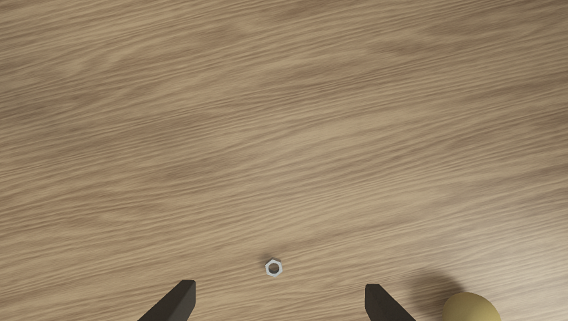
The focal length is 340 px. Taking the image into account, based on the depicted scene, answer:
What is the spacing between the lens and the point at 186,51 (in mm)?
269

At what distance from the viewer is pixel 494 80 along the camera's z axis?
0.266 metres

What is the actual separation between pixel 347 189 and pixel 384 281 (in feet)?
0.267

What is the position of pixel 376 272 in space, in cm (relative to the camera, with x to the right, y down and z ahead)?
(7.5, 9.2, 27.5)

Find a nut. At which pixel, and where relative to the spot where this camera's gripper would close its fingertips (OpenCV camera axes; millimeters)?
(270,271), offset (-9, 26, 112)

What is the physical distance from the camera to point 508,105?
26.7 cm

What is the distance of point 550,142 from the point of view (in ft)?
0.878

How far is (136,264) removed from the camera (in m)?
0.278

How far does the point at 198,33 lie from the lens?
0.268m

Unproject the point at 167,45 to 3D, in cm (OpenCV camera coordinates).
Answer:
(-9.4, -9.2, 26.9)

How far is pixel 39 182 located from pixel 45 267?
0.233 ft

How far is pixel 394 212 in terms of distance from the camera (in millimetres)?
272

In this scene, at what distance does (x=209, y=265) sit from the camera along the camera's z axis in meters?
0.277

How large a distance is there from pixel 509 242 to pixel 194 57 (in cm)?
29.5

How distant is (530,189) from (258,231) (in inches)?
8.72

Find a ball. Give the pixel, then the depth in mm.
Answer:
[469,308], 243 mm
